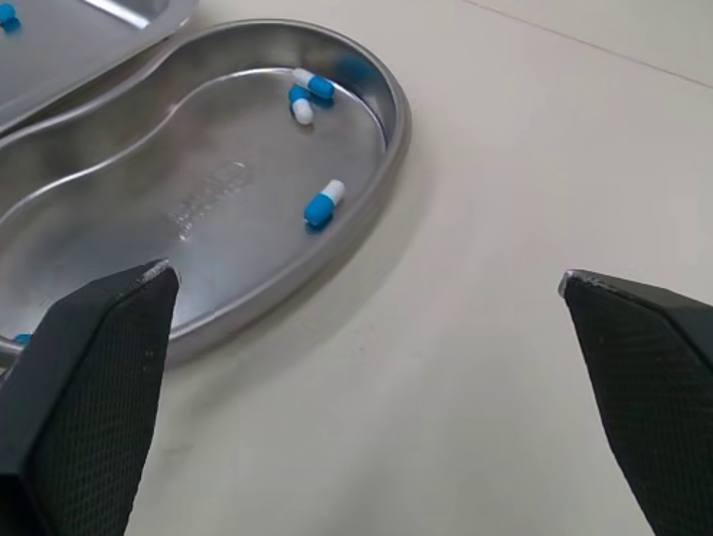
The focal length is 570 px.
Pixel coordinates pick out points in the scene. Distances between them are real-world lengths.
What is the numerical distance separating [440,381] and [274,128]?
125 mm

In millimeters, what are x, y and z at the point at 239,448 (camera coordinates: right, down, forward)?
(-31, 48, 151)

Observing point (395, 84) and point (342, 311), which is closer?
point (342, 311)

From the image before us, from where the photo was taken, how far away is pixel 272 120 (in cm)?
23.2

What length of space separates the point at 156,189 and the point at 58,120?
41mm

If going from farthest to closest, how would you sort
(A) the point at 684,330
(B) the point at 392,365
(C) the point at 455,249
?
(C) the point at 455,249, (B) the point at 392,365, (A) the point at 684,330

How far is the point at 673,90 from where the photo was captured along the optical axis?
25.7cm

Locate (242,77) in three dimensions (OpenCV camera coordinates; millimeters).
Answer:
(-51, -85, 245)

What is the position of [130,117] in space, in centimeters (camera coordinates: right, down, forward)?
(-8.9, -5.9, 21.3)

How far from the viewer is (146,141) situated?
22.1cm

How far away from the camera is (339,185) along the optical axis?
0.670ft

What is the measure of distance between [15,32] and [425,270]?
0.243m

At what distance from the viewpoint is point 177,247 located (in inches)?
7.57

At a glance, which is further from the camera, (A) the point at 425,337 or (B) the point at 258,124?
(B) the point at 258,124

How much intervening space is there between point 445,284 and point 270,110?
0.110m

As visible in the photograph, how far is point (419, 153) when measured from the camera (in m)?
0.225

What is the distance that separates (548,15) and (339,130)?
5.73 inches

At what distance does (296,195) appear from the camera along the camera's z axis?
20.9 centimetres

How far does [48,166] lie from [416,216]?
137mm

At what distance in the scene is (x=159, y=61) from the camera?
0.711 ft

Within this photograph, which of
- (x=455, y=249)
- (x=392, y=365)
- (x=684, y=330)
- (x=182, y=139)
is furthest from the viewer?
(x=182, y=139)

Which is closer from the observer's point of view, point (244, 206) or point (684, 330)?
point (684, 330)

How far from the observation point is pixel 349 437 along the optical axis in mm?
154
